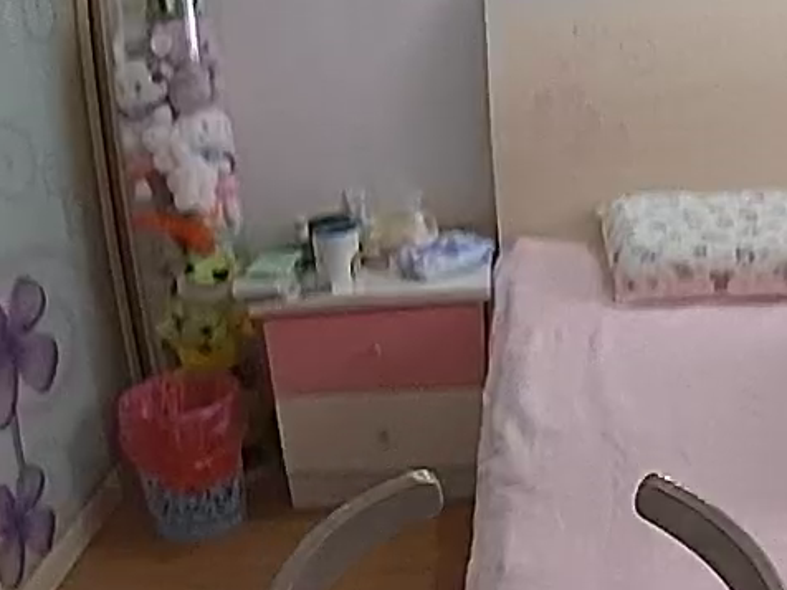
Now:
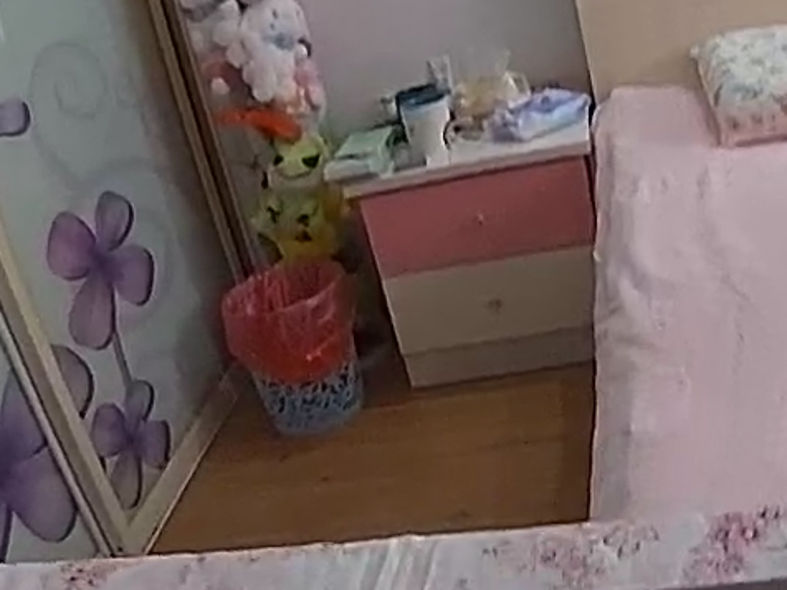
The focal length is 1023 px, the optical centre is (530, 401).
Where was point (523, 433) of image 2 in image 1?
[397, 562]
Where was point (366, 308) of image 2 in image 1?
[257, 424]
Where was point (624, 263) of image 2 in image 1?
[510, 408]
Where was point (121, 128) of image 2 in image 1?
[44, 216]
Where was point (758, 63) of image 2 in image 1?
[659, 228]
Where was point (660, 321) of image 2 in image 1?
[540, 465]
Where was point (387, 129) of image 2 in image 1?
[298, 253]
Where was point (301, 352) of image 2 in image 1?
[191, 460]
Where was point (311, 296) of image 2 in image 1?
[206, 406]
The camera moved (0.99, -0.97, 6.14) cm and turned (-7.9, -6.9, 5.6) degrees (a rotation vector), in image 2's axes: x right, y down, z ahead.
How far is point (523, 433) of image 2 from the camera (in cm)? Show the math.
Same point in image 1: (397, 562)
Lens distortion: small
Without the rotation = (397, 562) rotated by (7.9, 6.9, -5.6) degrees = (531, 425)
Disparity in x = 531 − 523 = 8 px, too small to triangulate
Depth by eye ≈ 184.5 cm
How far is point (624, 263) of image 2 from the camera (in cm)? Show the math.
Same point in image 1: (510, 408)
Lens distortion: small
Without the rotation = (510, 408) rotated by (7.9, 6.9, -5.6) degrees = (628, 262)
Disparity in x = 628 − 624 = 4 px, too small to triangulate
Depth by eye ≈ 133.0 cm
